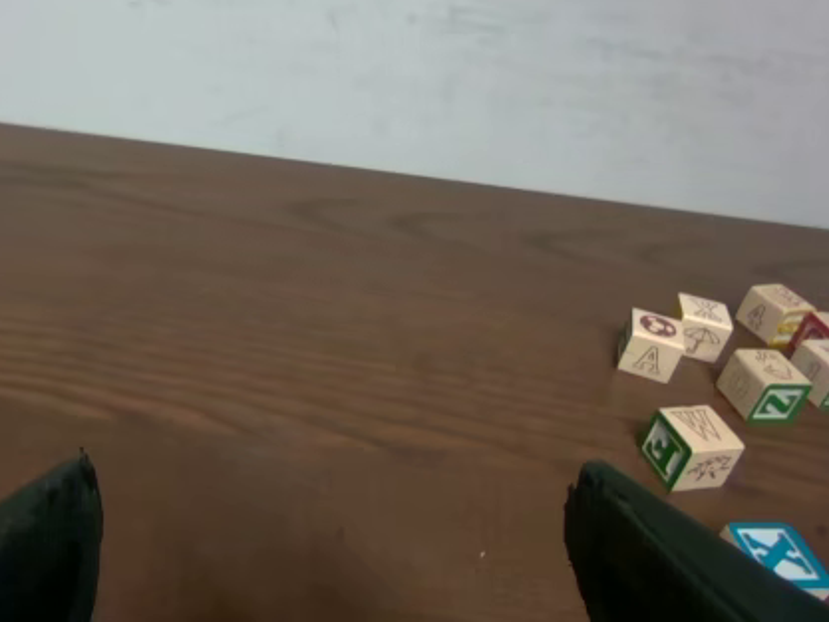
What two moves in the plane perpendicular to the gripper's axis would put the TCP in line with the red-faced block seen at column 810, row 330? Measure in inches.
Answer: Right 12.1 in, down 5.9 in.
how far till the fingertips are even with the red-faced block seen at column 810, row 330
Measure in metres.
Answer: About 0.286 m.
